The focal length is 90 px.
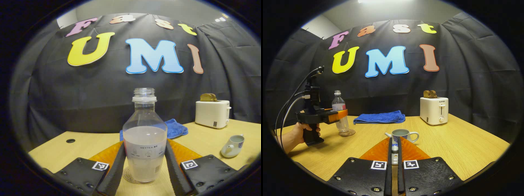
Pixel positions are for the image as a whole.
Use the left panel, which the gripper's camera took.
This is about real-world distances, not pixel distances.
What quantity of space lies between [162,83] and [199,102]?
0.841ft

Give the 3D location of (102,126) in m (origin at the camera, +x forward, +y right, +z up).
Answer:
(0.467, -0.157, -0.176)

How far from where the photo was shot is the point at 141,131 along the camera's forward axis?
98mm

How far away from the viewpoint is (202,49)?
0.50 metres

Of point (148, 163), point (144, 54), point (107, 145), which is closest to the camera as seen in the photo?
point (148, 163)

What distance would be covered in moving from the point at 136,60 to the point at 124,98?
244 mm

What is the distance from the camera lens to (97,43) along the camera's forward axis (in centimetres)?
46.9

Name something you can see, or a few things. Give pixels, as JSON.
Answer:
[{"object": "coaster", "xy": [128, 176]}, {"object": "water bottle", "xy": [145, 138]}]

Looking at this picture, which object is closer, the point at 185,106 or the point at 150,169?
the point at 150,169

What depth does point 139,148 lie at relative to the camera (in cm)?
9.3

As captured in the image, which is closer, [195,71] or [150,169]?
[150,169]

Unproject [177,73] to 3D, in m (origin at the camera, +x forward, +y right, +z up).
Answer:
(0.456, 0.264, 0.166)

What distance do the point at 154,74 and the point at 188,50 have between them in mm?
373

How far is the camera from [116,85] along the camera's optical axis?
475 millimetres

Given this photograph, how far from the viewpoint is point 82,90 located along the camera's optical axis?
0.47 meters

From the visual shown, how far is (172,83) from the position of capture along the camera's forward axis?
0.46 metres

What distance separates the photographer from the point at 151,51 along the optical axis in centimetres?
45.4

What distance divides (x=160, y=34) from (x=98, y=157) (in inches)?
29.74
